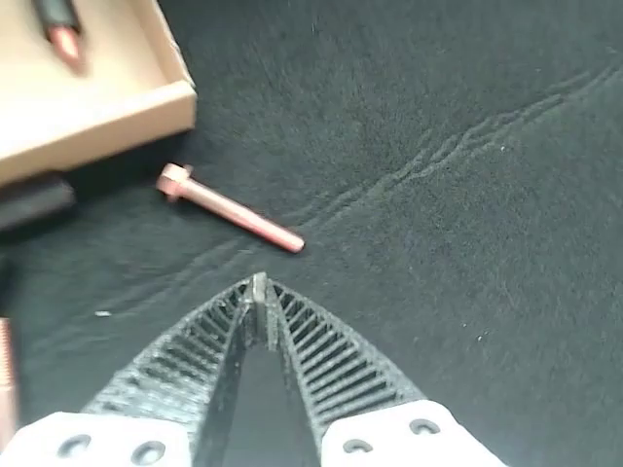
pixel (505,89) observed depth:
26.3 cm
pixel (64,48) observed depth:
19.3 cm
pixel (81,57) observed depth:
19.9 cm
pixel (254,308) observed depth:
12.1 cm
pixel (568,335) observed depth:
24.9 cm
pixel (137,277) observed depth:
19.3 cm
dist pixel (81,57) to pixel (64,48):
0.8 cm
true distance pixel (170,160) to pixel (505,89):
19.6 cm
